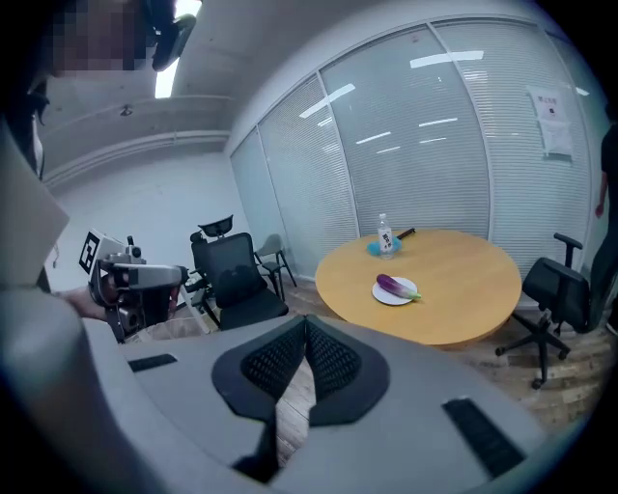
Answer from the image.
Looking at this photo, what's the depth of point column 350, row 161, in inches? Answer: 45.0 in
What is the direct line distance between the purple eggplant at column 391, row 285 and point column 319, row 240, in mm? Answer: 1320 mm
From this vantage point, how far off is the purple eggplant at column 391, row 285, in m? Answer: 0.439 m
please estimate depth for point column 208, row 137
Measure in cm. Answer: 196.0 cm
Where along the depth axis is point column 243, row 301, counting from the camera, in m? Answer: 1.190 m
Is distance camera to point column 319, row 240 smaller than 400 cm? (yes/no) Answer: yes
